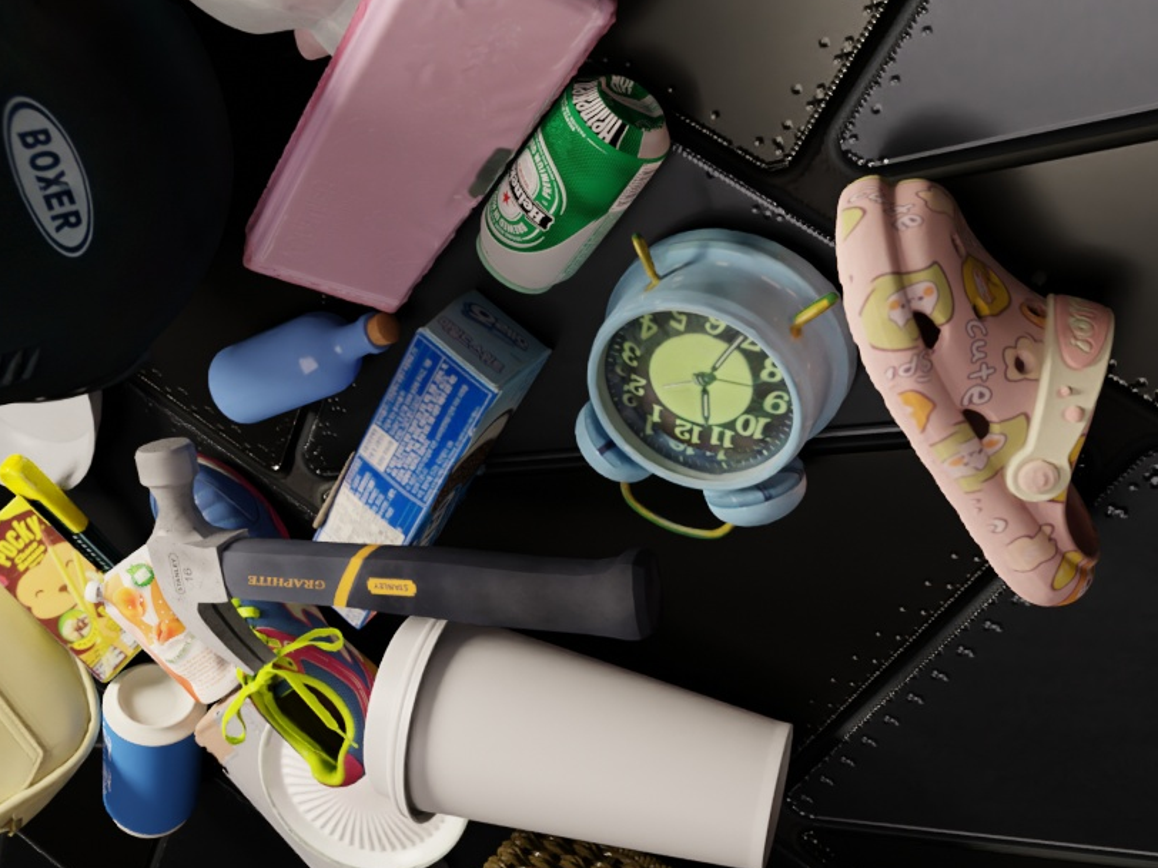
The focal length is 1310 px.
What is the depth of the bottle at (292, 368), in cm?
73.9
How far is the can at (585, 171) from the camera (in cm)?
58.9
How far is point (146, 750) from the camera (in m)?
1.006
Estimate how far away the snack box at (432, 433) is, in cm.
73.7
